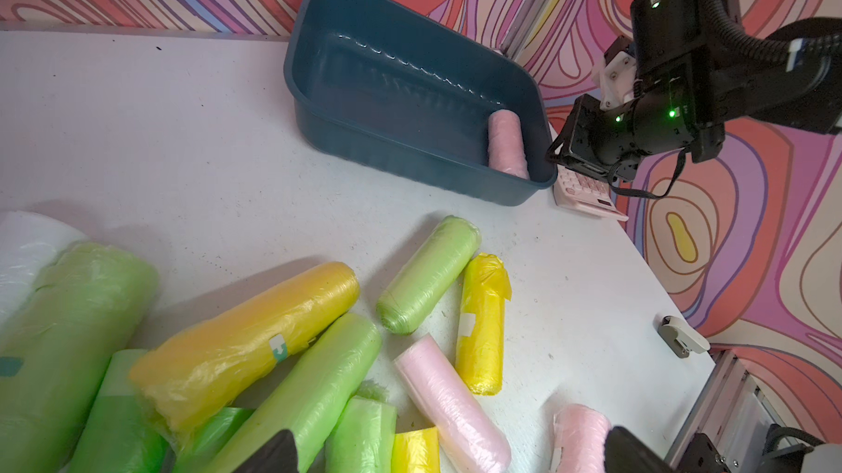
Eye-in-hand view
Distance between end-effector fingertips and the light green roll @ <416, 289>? 214 mm
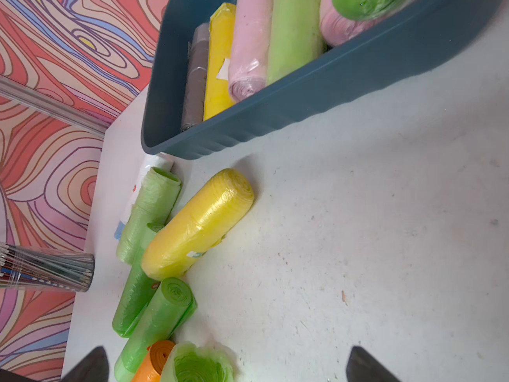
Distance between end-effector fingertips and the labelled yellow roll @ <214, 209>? 174 mm
